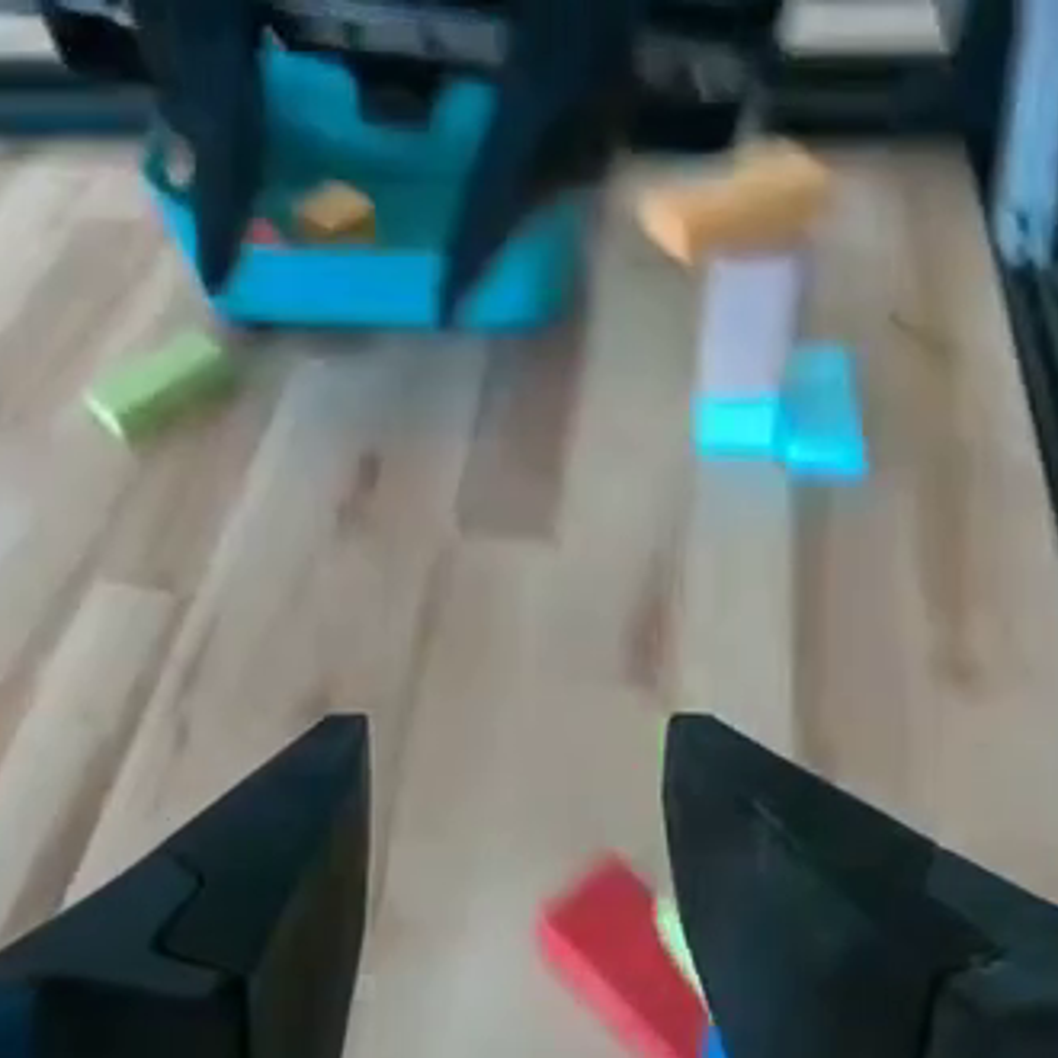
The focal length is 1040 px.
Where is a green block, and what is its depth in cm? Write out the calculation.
Position in the image: (181, 373)
Opposite edges: (97, 419), (225, 352)
Size in the image = √((225 - 97)² + (419 - 352)²) = 144 px
Actual size ≈ 6.5 cm
Distance = focal length · actual size / size in the image = 1040 · 6.5 / 144 = 46.9 cm
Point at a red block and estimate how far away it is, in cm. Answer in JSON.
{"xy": [601, 944], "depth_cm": 28.7}
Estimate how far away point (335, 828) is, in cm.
7.9
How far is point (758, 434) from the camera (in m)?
0.410
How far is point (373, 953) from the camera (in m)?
0.307
